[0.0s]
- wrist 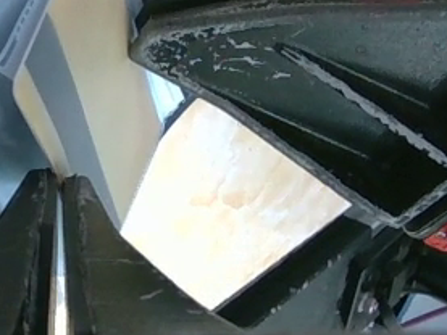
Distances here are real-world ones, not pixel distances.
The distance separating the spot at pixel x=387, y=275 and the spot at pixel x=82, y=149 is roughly 340 mm.
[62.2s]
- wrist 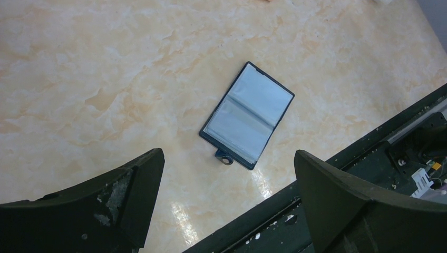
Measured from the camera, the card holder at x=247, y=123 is 369 mm away.
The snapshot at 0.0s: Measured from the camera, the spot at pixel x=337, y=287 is 440 mm away.
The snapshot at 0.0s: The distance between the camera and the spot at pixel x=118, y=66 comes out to 173 mm.
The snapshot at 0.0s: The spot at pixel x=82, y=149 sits 163 mm from the camera.
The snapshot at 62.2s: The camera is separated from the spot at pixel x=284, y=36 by 438 mm.
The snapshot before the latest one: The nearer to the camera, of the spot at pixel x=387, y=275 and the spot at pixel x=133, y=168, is the spot at pixel x=133, y=168.
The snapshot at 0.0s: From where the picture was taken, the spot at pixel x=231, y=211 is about 288 mm away.
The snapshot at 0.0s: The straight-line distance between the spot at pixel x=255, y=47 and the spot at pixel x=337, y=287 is 297 mm.
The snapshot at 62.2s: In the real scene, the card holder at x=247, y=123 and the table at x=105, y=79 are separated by 221 mm, point to point.
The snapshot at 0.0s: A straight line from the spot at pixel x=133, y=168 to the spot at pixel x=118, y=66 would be 33 mm long.
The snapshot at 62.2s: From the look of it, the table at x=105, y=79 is 329 mm from the camera.
